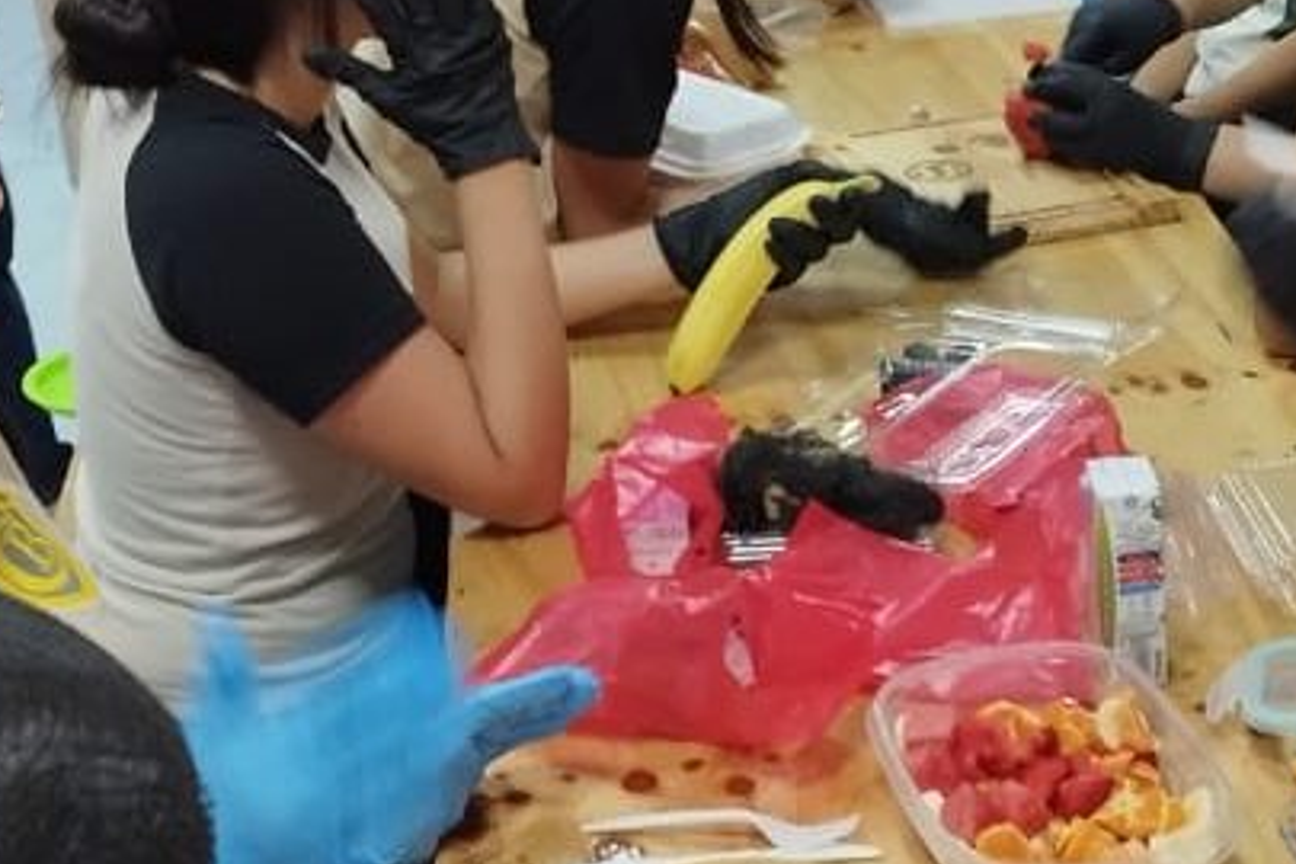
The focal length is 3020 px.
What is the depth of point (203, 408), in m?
1.87
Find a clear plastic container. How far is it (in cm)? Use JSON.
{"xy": [1038, 686], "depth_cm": 168.9}
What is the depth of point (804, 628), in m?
1.70
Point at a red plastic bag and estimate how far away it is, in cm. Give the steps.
Position in the image: (702, 657)
Endpoints: (494, 651), (868, 670)
Size in pixels = sqrt((868 - 494)^2 + (670 - 651)^2) = 374 px
Physical size: about 20.8 cm
Distance from the camera = focal length * physical size / size in pixels = 3020 * 20.8 / 374 = 168.0 cm
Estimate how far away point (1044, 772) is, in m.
1.60
